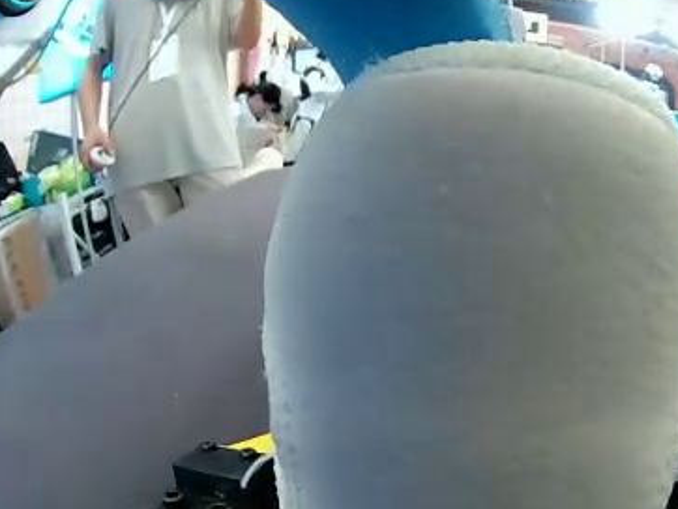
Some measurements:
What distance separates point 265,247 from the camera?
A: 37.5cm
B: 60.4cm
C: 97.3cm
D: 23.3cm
A
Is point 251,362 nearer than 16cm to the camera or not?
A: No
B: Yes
A
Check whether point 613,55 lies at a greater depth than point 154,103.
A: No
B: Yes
B
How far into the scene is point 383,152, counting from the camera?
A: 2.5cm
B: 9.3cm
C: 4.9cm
C
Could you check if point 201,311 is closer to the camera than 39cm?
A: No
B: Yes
B
